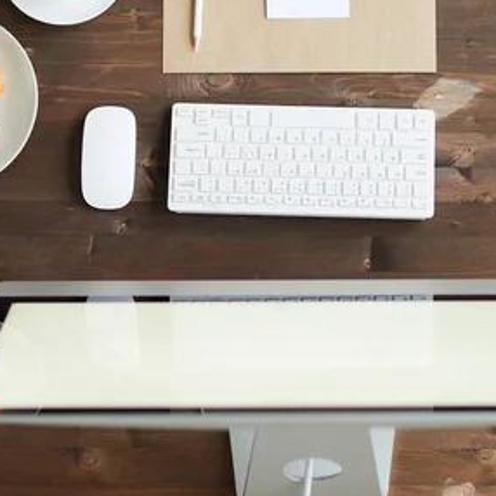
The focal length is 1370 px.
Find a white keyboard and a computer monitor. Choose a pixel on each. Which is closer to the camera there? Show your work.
White keyboard: at (304, 160), depth ≈ 150.3 cm
Computer monitor: at (311, 368), depth ≈ 116.3 cm
Depths: 116.3 < 150.3
Closer: computer monitor
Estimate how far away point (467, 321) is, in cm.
118.0
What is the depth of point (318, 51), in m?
1.531
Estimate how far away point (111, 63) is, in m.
1.538
